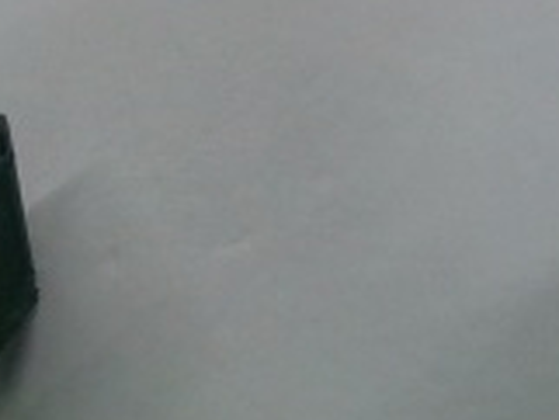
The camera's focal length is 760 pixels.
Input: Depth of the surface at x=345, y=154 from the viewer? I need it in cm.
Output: Close to 10.3 cm.
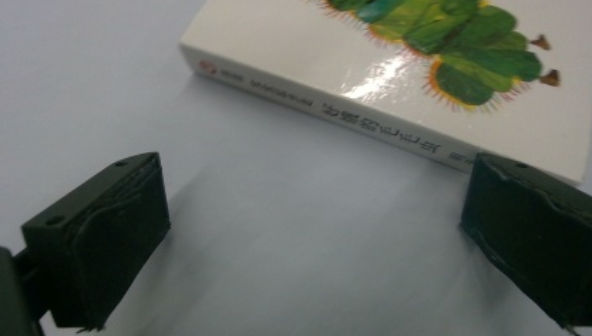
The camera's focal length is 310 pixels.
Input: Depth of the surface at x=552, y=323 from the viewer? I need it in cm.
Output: Close to 8.4 cm.
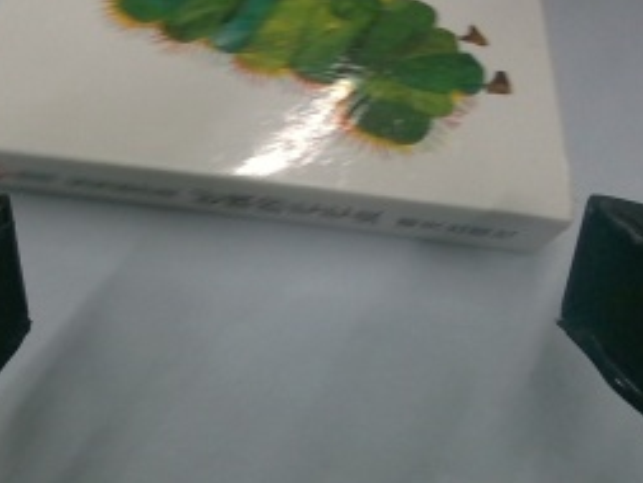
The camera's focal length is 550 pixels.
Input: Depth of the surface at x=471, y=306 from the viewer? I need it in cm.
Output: Close to 12.1 cm.
